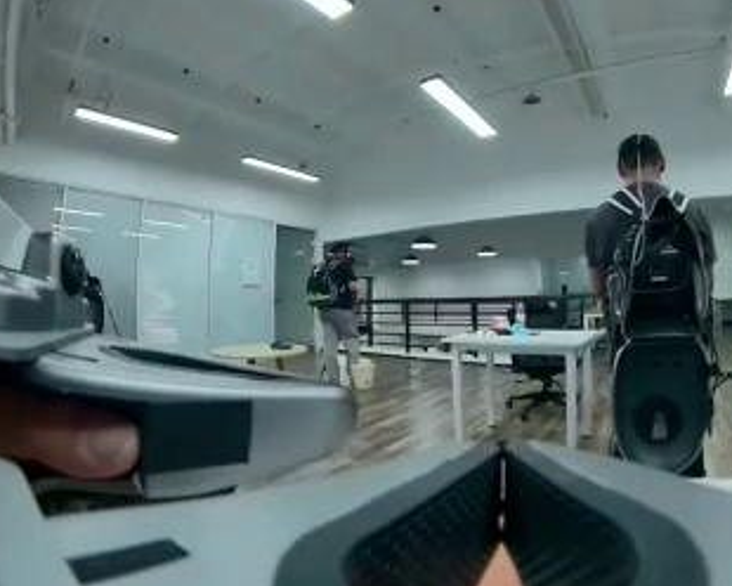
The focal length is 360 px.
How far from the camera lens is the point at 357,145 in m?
5.59

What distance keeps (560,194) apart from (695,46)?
232.9 cm

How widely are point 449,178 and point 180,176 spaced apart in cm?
386.3

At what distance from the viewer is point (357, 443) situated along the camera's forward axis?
2542mm

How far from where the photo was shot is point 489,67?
3.19 metres

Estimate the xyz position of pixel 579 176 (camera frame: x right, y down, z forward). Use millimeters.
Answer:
(2528, -1458, 3659)

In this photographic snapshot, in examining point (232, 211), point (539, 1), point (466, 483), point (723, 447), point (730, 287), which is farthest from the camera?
point (232, 211)

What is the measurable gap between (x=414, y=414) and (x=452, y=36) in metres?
3.49

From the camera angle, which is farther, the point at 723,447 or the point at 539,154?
the point at 539,154

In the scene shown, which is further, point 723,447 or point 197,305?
point 197,305

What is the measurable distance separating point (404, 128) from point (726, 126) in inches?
166.64

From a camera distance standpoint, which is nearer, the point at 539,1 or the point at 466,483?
the point at 466,483

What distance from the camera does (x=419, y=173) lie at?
205.61 inches

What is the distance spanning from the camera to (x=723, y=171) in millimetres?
2418

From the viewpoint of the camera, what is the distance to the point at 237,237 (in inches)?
227.92

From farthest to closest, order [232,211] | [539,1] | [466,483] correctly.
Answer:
[232,211] → [539,1] → [466,483]

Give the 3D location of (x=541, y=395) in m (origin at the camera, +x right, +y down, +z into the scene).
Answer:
(1.416, 0.904, 2.699)

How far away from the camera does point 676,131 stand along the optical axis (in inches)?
107.80

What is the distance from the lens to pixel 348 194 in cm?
615.1

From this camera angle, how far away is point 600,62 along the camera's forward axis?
100.90 inches

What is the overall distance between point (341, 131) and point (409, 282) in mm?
2559

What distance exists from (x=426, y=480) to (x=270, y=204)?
645.0 centimetres

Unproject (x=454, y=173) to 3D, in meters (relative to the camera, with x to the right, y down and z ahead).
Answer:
(1.179, -1.696, 4.801)
